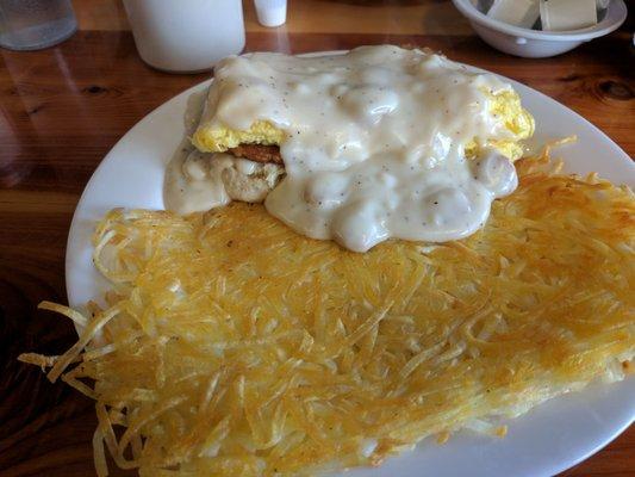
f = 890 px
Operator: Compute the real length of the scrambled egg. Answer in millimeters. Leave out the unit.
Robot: 170
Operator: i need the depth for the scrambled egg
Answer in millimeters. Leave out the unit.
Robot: 434
